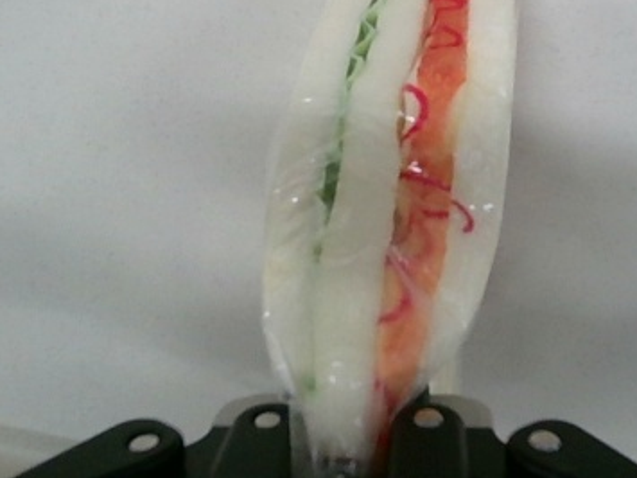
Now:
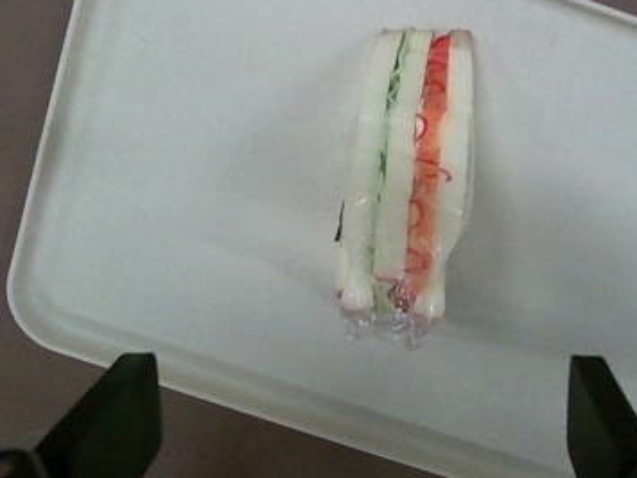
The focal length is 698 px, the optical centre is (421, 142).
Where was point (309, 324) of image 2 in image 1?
[270, 389]
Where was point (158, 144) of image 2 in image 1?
[3, 140]
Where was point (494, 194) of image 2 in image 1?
[533, 170]
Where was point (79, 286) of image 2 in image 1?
out of view
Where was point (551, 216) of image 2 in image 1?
[623, 195]
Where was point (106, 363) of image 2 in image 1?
out of view
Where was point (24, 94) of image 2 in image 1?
out of view
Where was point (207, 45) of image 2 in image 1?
out of view
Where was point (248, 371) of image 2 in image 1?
hidden
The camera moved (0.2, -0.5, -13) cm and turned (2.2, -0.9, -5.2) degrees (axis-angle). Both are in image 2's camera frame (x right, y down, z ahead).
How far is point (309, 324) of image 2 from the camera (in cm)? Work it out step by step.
Match in image 1: (270, 389)
Lens distortion: small
With the camera's turn undone = (270, 389) rotated by (-2.2, 0.9, 5.2) degrees = (256, 404)
Disparity in y = 404 - 324 = 80 px
Pixels from centre = 404 - 142 = 262 px
Depth = (focal length * move down - pixels from centre * move ahead) / disparity = (698 * (-0.5) - 262 * (-13)) / 80 = (-349 - (-3406)) / 80 = 3057 / 80 = 38.2 cm
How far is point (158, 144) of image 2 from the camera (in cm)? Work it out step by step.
Match in image 1: (3, 140)
Lens distortion: small
With the camera's turn undone = (3, 140) rotated by (-2.2, 0.9, 5.2) degrees = (19, 130)
Disparity in x = 19 - 158 = -139 px
Pixels from centre = 19 - 421 = -402 px
Depth = (focal length * move right - pixels from centre * move ahead) / disparity = (698 * 0.2 - (-402) * (-13)) / (-139) = (139.6 - 5226) / (-139) = -5086.4 / (-139) = 36.6 cm
